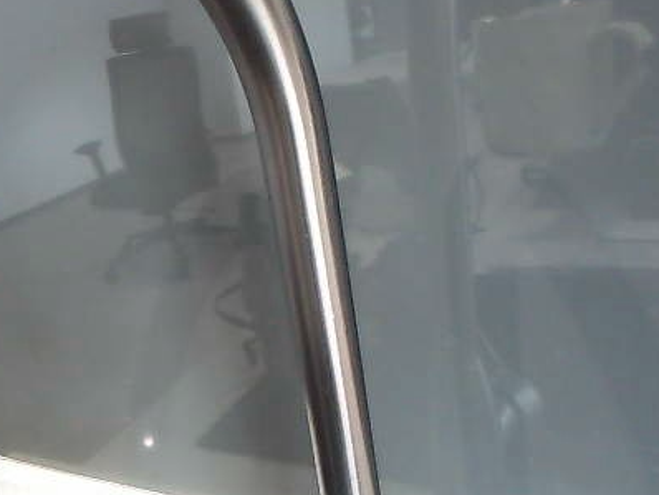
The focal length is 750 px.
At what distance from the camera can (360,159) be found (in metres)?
0.324

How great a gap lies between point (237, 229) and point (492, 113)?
133 mm

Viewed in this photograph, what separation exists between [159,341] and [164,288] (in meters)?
0.035

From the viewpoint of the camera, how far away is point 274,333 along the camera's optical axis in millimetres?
376

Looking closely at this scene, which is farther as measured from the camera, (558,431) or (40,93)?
(40,93)

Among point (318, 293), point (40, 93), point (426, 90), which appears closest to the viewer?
point (318, 293)

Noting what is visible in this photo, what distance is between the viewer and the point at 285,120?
0.806 ft

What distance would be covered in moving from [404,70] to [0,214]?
26.3 centimetres

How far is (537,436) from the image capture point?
337 millimetres

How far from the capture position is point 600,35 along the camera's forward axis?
0.886 feet

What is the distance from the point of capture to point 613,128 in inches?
11.00

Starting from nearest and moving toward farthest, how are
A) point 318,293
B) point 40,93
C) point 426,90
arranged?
1. point 318,293
2. point 426,90
3. point 40,93

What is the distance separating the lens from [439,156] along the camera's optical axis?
30.9cm

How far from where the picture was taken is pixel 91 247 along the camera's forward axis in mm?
411

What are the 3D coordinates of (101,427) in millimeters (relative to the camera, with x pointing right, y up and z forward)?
(-145, -115, 466)

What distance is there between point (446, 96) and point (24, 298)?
0.294 m

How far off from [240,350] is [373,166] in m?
0.129

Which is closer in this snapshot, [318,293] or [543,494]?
[318,293]

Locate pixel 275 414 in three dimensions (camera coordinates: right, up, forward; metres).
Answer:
(-0.029, -0.089, 0.396)

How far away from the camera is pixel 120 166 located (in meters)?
0.381

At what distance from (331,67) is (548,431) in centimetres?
18.2

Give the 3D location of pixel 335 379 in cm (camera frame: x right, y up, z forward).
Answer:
(0.2, -4.9, 27.8)

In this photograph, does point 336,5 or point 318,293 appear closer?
point 318,293
